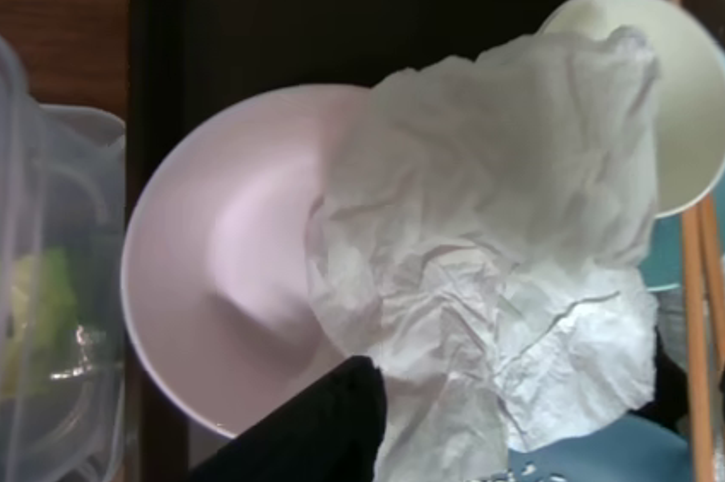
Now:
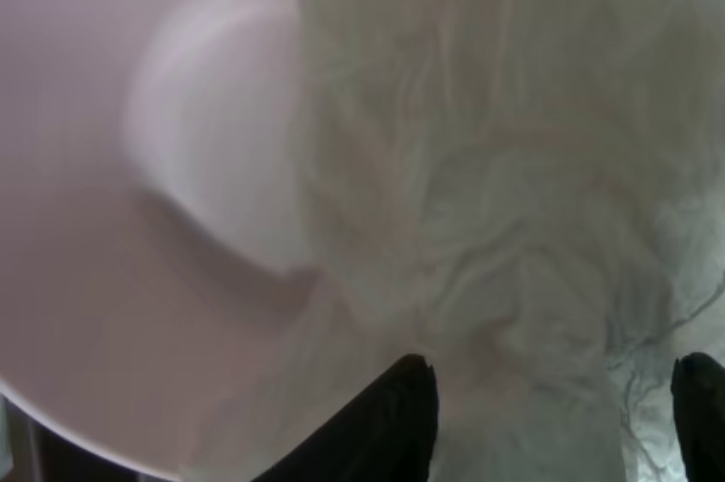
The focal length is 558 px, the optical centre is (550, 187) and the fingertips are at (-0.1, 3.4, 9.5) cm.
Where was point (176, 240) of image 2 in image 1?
[224, 322]
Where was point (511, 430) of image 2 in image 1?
[437, 406]
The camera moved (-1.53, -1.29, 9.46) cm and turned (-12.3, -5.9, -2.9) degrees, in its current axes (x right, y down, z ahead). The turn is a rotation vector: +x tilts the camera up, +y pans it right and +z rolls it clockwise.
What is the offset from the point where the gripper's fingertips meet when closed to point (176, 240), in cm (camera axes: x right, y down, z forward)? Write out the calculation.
Match in image 1: (224, 322)
Lens distortion: small
Corrected for the turn = (224, 322) rotated by (12.3, 5.9, 2.9) degrees = (301, 182)
Disparity in x = 301 - 176 = 125 px
Pixels from centre = 301 - 550 = -249 px
Depth = (focal length * move right - pixels from centre * move ahead) / disparity = (558 * (-1.53) - (-249) * 9.46) / 125 = (-853.74 - (-2355.54)) / 125 = 1501.8 / 125 = 12.0 cm
Right of the camera = (x - centre x) * depth / focal length = (176 - 550) * 12.0 / 558 = -8.0 cm
Down from the camera = (y - centre y) * depth / focal length = (240 - 187) * 12.0 / 558 = 1.1 cm
Offset = (right, down, depth) - fingertips = (-8.0, 1.1, 12.0) - (-0.1, 3.4, 9.5) = (-7.9, -2.3, 2.5) cm
Between the fingers? no
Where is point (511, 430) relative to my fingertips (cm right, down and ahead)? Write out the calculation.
Match in image 1: (437, 406)
Lens distortion: small
Corrected for the turn = (437, 406) rotated by (12.3, 5.9, 2.9) degrees = (493, 270)
Disparity in y = 270 - 430 = -160 px
Pixels from centre = 270 - 187 = 83 px
Depth = (focal length * move down - pixels from centre * move ahead) / disparity = (558 * (-1.29) - 83 * 9.46) / (-160) = (-719.82 - 785.18) / (-160) = -1505 / (-160) = 9.4 cm
Right of the camera = (x - centre x) * depth / focal length = (511 - 550) * 9.4 / 558 = -0.7 cm
Down from the camera = (y - centre y) * depth / focal length = (430 - 187) * 9.4 / 558 = 4.1 cm
Offset = (right, down, depth) - fingertips = (-0.7, 4.1, 9.4) - (-0.1, 3.4, 9.5) = (-0.6, 0.7, -0.1) cm
Between the fingers? yes
